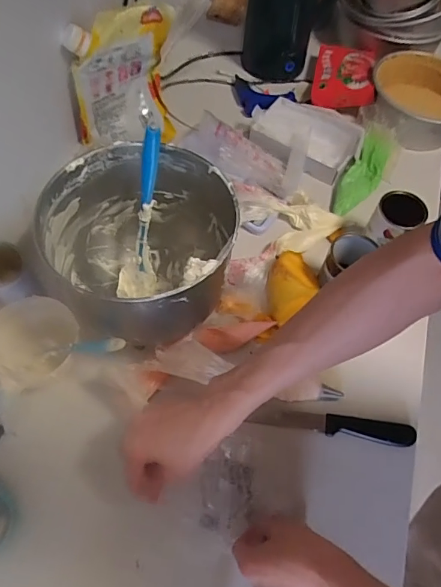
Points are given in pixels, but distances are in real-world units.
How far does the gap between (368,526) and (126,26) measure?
0.82 m

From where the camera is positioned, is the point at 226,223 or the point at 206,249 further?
the point at 206,249

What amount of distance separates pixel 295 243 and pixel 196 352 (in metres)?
0.28

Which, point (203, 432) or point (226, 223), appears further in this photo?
point (226, 223)

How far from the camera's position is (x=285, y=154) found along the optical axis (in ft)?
2.81

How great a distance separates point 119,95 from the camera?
2.535ft

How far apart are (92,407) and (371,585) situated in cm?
39.1

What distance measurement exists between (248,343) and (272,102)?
1.704 feet

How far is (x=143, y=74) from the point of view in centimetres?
78.3

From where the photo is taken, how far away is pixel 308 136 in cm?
87.4

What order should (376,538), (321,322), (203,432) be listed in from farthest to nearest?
(376,538)
(203,432)
(321,322)

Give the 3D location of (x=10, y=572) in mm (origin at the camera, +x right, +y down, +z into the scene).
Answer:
(-237, 315, 504)

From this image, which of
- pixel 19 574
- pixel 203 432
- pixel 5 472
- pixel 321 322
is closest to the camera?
pixel 321 322

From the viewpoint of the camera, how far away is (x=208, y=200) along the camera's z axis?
59.8cm

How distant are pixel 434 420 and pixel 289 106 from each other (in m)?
1.06

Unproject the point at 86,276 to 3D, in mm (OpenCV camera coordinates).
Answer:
(-192, -24, 642)

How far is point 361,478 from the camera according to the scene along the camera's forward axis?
0.62 metres

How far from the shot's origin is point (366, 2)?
951mm

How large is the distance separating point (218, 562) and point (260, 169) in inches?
23.87

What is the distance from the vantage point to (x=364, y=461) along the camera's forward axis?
61.9cm

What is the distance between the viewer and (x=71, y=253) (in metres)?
0.62

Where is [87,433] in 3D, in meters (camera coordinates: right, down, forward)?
(-0.176, 0.186, 0.593)

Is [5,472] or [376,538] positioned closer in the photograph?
[5,472]
